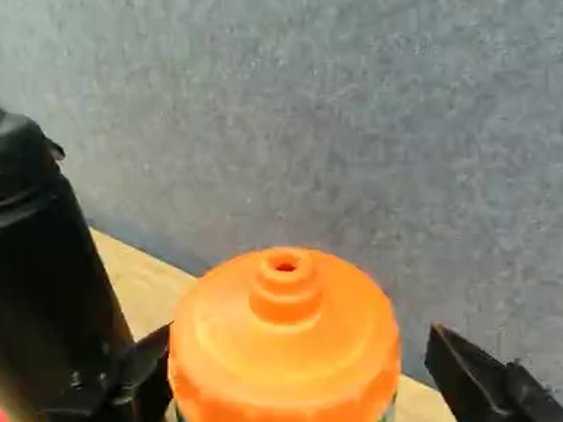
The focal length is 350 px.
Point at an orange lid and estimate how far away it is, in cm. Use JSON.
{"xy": [285, 358], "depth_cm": 8.8}
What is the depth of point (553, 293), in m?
0.247
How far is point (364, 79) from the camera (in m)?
0.242
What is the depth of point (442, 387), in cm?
16.9
